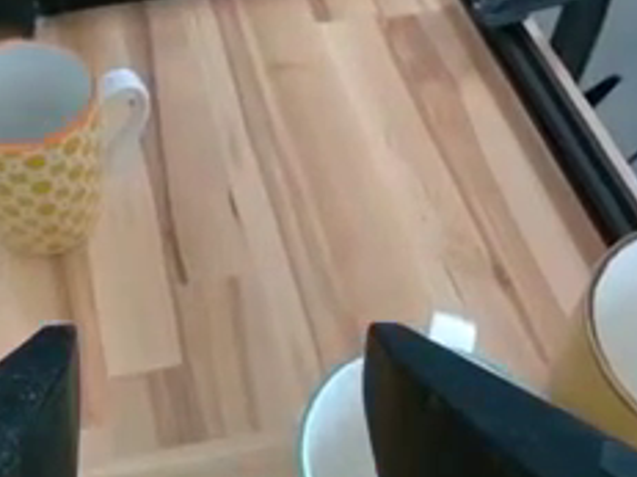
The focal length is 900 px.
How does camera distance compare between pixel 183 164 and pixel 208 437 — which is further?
pixel 183 164

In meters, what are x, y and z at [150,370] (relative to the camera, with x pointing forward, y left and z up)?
(0.479, 0.092, -0.071)

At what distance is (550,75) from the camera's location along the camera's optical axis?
2.011 feet

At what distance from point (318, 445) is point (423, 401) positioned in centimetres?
21.9

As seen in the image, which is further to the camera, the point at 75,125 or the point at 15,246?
the point at 15,246

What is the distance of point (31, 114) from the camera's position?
0.474m

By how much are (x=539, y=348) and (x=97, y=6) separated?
1.283 ft

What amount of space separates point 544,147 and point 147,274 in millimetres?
267

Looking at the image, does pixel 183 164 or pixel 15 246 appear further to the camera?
pixel 183 164

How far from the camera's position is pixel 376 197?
566 millimetres

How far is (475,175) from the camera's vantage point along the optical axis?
1.916ft

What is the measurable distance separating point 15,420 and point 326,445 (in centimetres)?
23.7

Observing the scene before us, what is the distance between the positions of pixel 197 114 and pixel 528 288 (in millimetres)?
232

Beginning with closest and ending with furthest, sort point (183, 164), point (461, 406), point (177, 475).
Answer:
point (461, 406) → point (177, 475) → point (183, 164)

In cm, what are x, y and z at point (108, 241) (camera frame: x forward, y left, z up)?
(52.6, 12.6, -0.2)

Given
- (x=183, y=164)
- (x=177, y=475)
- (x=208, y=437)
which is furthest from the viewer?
(x=183, y=164)

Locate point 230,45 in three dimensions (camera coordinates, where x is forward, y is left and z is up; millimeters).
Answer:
(639, 65, 139)

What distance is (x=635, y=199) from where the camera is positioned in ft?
1.842

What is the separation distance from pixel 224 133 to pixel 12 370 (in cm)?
50.7

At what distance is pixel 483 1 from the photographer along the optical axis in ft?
2.151

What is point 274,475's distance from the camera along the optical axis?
40.9cm

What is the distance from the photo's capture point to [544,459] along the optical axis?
7.7cm

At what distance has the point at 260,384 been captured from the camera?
481mm
